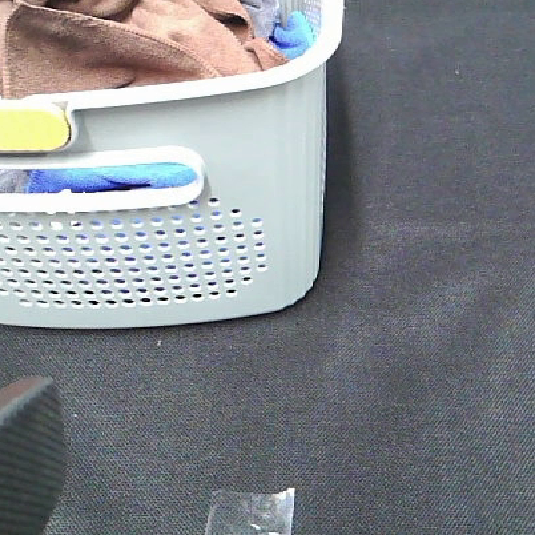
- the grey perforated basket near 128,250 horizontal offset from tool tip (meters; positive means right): -0.103
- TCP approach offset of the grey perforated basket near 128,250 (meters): 0.235
